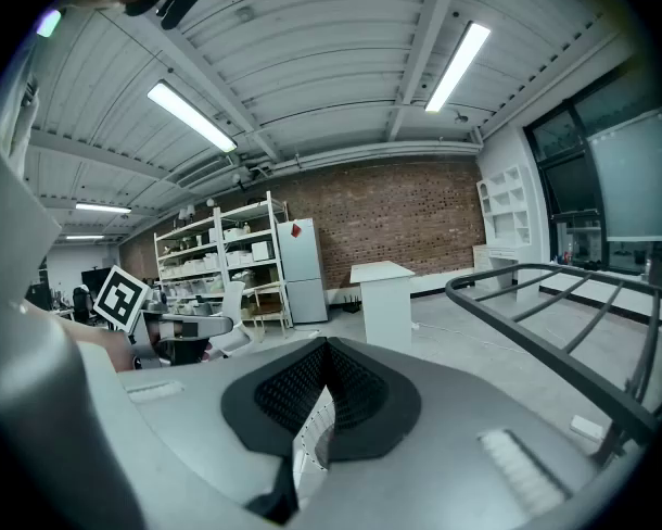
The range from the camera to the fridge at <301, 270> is 2.22 m.
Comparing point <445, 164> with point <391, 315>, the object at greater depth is point <445, 164>.
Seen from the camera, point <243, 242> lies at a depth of 2.59 m.
